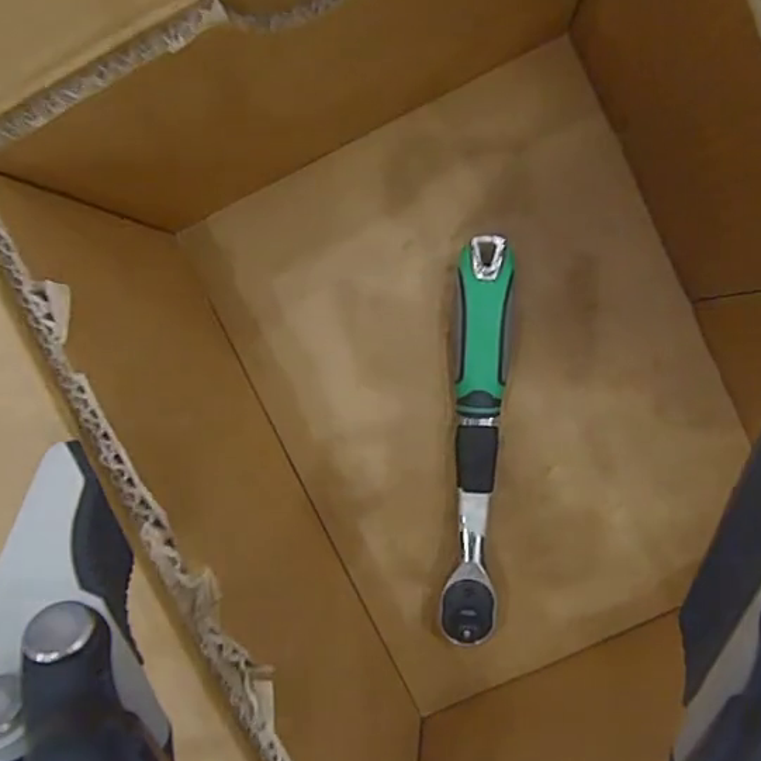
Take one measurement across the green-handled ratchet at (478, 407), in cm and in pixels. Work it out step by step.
True size: about 20.1 cm
Opposite edges: (469, 645), (486, 233)
Size in pixels = sqrt((486 - 469)^2 + (645 - 233)^2) = 412 px
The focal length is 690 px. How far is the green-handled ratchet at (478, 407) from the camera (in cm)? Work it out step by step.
Depth = focal length * true size / size in pixels = 690 * 20.1 / 412 = 33.7 cm
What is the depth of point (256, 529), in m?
0.281
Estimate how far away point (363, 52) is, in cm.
25.5
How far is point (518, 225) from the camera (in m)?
0.345
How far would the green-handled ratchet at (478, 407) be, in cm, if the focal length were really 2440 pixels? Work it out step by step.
Depth = focal length * true size / size in pixels = 2440 * 20.1 / 412 = 119.0 cm
